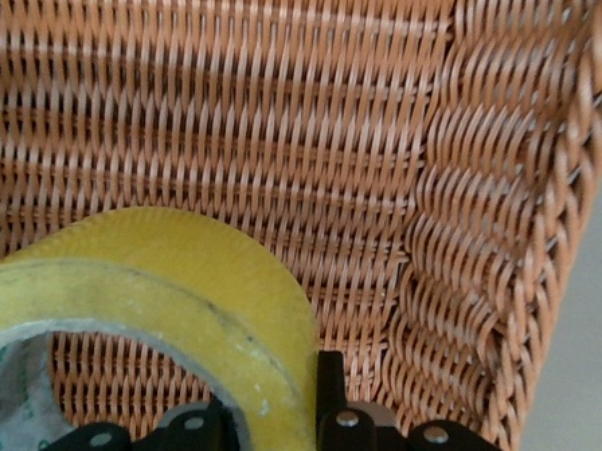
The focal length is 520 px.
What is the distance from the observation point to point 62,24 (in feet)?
0.624

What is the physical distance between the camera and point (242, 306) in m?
0.119

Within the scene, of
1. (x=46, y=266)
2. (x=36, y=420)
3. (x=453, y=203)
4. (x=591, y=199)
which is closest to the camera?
(x=46, y=266)

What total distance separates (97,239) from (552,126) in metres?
0.123

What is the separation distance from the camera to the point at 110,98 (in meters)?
0.199

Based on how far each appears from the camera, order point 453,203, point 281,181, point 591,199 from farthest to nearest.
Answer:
1. point 281,181
2. point 453,203
3. point 591,199

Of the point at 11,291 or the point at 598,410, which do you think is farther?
the point at 598,410

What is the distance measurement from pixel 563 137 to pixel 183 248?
0.104m

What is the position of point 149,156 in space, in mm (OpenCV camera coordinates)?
(-60, -28, 207)

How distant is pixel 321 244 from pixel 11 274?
0.127 metres

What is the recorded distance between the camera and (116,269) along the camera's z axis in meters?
0.110

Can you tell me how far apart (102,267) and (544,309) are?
0.123 m

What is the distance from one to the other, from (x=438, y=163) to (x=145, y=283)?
0.124 metres

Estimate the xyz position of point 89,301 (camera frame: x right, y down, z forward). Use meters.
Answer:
(-0.044, 0.016, 0.111)

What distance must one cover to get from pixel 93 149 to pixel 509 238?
15.9 cm

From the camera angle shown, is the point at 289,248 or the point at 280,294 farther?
the point at 289,248

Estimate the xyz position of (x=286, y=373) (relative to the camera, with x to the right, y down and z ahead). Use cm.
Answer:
(-0.3, 3.3, 11.8)

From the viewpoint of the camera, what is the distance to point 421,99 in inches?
7.61

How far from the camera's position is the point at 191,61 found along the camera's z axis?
7.59 inches

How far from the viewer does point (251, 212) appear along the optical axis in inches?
8.46

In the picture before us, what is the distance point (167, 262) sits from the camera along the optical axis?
0.118 meters

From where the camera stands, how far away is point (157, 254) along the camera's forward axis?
0.120 meters
